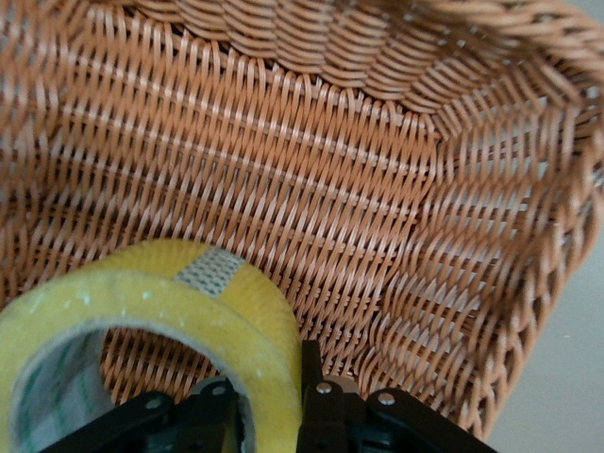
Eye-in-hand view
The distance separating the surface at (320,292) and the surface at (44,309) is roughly 12.5 cm.
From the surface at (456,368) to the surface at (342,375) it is 7.4 cm.
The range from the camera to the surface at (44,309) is 10.6 cm.
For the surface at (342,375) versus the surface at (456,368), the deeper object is the surface at (342,375).
